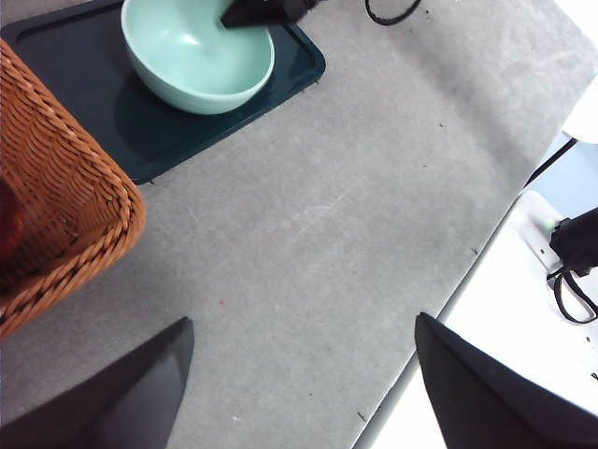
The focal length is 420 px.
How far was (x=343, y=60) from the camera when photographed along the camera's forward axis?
1.603 feet

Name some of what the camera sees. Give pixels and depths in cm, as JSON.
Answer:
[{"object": "bowl", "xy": [196, 55], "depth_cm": 39.9}, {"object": "basket", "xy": [55, 187], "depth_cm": 28.3}]

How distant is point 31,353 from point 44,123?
14.2 centimetres

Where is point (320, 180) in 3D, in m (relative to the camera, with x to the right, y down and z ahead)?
(0.013, -0.043, 0.407)

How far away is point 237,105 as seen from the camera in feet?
1.185

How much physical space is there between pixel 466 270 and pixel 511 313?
2.50 inches

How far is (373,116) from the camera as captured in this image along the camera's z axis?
0.472 metres

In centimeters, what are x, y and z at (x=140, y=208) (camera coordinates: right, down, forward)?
(-10.1, -1.0, 26.0)

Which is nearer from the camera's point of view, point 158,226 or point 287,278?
point 158,226

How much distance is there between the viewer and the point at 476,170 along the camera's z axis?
50.8cm

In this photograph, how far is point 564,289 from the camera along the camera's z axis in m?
0.484

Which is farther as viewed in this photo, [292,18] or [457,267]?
[457,267]

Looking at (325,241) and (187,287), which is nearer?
(187,287)

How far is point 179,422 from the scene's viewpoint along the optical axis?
0.281 meters

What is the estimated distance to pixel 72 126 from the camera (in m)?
0.263

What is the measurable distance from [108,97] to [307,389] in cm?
28.1

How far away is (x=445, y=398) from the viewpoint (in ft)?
0.330

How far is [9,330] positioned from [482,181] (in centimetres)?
47.3
